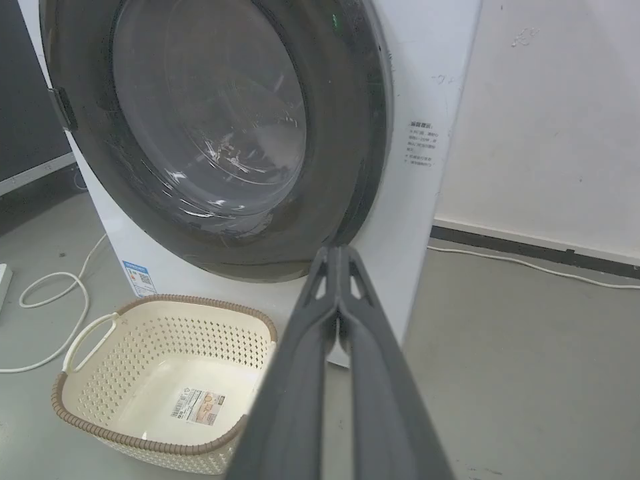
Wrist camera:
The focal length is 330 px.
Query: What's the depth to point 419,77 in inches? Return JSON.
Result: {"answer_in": 12.1}
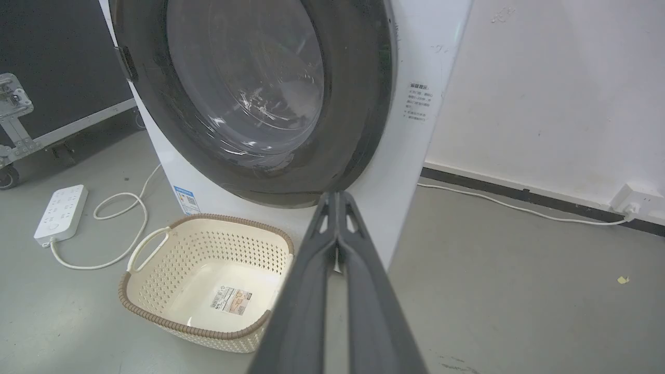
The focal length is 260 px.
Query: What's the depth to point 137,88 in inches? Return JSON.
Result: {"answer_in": 18.3}
